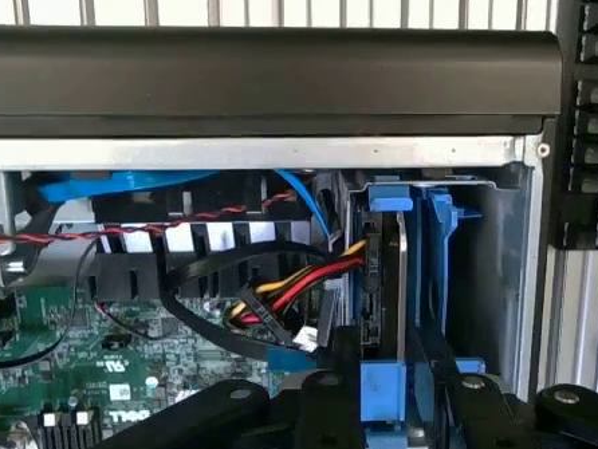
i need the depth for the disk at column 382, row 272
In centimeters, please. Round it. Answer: About 21 cm.
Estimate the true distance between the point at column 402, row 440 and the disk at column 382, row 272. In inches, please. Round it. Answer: About 3 in.
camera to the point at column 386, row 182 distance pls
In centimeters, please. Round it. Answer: About 20 cm.
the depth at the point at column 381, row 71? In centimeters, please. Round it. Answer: About 18 cm.
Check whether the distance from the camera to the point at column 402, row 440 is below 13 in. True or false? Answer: True.
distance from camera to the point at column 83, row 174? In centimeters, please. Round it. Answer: About 20 cm.
